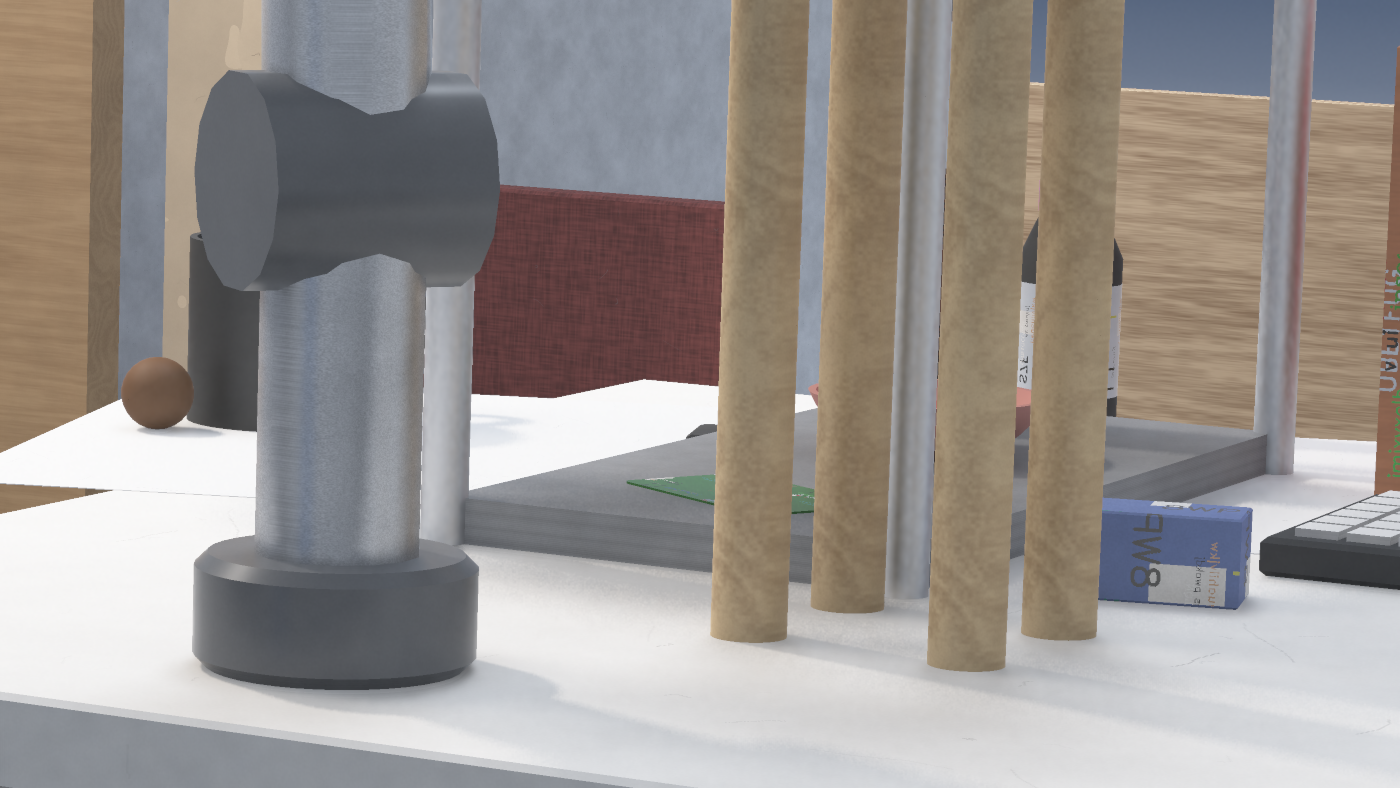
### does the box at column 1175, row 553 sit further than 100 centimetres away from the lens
yes

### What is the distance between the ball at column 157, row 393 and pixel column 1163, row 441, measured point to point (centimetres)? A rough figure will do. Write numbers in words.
forty-one centimetres

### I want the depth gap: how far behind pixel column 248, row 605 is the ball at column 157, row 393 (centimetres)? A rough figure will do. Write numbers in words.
fifty-three centimetres

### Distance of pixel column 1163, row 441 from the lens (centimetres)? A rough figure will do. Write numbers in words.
one hundred eighty-seven centimetres

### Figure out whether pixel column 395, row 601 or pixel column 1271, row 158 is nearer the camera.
pixel column 395, row 601

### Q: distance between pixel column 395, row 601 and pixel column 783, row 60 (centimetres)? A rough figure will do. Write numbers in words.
twenty-two centimetres

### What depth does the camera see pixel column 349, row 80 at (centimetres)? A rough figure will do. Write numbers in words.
one hundred thirty-eight centimetres

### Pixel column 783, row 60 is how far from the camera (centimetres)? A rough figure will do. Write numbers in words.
one hundred forty-seven centimetres

